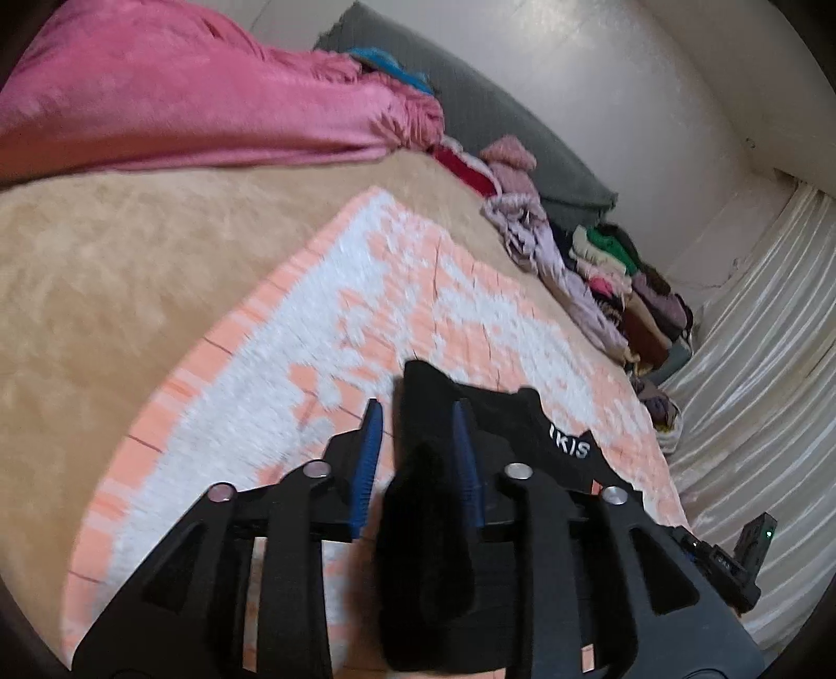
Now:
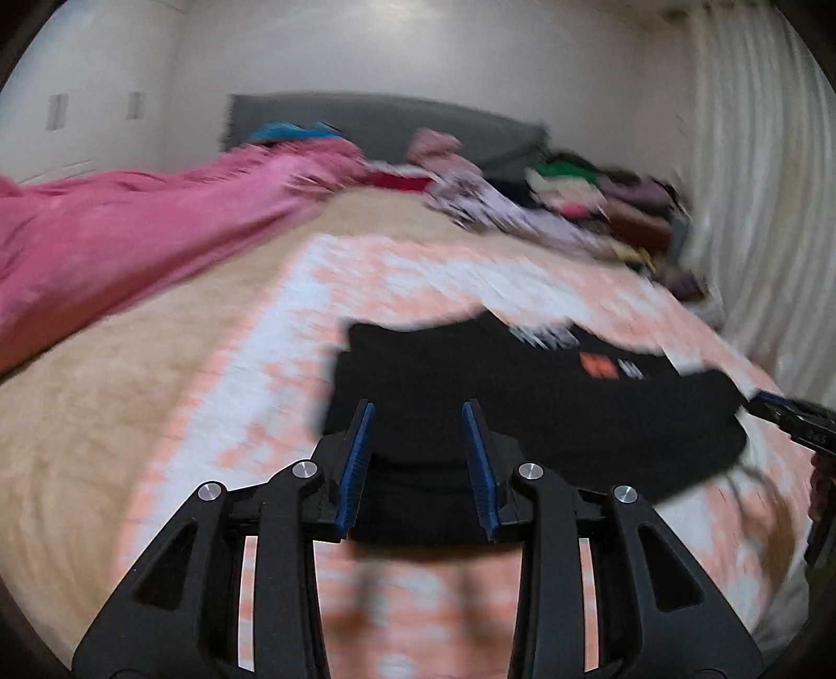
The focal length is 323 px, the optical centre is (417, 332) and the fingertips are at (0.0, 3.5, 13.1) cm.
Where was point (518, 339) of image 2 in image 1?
[550, 435]
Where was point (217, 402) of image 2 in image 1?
[218, 405]
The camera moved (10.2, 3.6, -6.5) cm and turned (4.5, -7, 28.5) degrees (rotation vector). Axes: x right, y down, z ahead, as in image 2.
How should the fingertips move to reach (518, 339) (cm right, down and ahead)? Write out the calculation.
In image 1: (550, 435)
Lens distortion: too large to triangulate
Estimated depth: about 33.5 cm
Right of the camera: about 10.9 cm
Down from the camera: about 0.7 cm
From the fingertips = (right, down, depth) - fingertips = (10.9, 0.7, 33.5) - (0.0, 3.5, 13.1) = (10.9, -2.8, 20.4) cm
Between the fingers? no
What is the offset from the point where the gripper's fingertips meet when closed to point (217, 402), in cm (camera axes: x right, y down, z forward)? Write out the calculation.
In image 1: (218, 405)
Lens distortion: too large to triangulate
Estimated depth: about 21.4 cm
Right of the camera: about -15.8 cm
Down from the camera: about 5.5 cm
From the fingertips = (right, down, depth) - fingertips = (-15.8, 5.5, 21.4) - (0.0, 3.5, 13.1) = (-15.8, 2.0, 8.3) cm
Between the fingers? no
